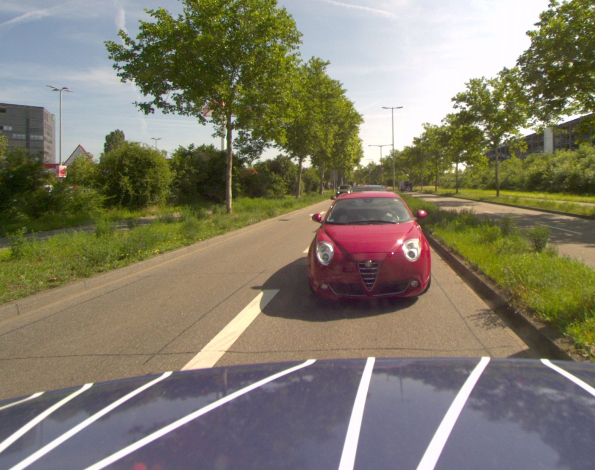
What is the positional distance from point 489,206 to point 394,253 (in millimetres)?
21466

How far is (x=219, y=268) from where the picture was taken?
7934mm

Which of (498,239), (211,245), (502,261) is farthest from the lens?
(211,245)

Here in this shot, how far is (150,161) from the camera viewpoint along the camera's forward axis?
21.2 m

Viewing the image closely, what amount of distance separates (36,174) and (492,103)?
32.0 meters

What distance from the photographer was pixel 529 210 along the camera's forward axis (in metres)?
17.9

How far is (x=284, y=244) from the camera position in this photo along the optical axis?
34.1ft

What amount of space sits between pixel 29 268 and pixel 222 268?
3324 millimetres

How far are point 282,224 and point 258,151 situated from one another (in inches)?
647

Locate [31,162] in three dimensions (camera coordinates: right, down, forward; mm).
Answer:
(-10108, -3017, 15742)

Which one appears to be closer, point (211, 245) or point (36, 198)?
point (211, 245)

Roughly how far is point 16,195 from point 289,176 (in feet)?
130

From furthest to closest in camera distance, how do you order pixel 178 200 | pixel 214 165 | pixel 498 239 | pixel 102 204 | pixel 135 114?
pixel 214 165
pixel 178 200
pixel 102 204
pixel 135 114
pixel 498 239

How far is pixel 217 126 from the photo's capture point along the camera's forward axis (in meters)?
16.0

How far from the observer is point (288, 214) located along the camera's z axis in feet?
63.6

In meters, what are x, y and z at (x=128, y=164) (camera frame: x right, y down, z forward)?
(-8.96, -4.07, 20.94)

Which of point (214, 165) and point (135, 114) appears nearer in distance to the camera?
point (135, 114)

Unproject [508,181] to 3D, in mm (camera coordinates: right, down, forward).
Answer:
(33398, -8116, 47189)

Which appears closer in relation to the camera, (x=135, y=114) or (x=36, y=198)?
(x=135, y=114)

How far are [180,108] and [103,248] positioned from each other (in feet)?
34.8

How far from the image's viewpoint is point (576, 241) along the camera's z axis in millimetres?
8417

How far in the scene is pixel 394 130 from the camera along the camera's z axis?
35071 mm

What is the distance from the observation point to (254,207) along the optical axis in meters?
20.6
